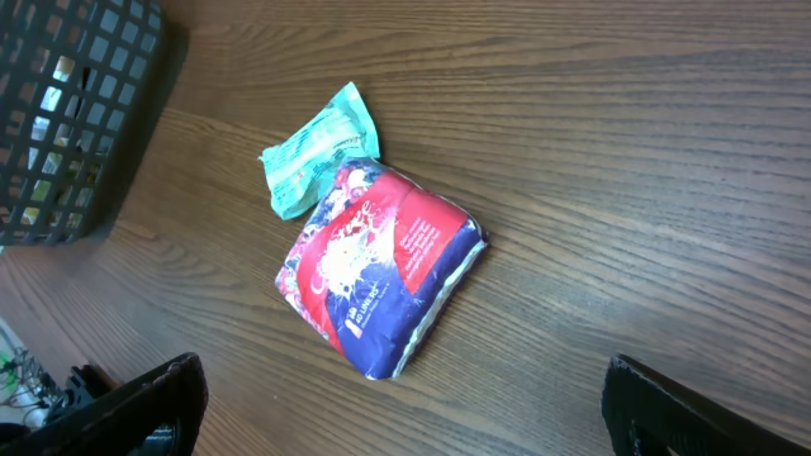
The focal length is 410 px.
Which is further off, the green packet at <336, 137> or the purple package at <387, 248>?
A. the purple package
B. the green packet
B

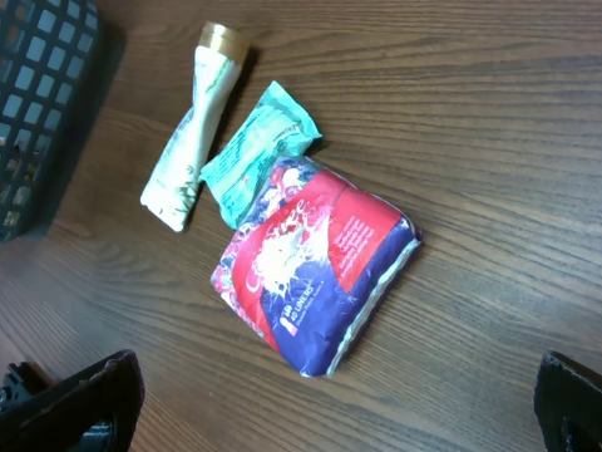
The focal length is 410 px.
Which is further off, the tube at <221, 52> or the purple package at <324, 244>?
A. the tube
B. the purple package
A

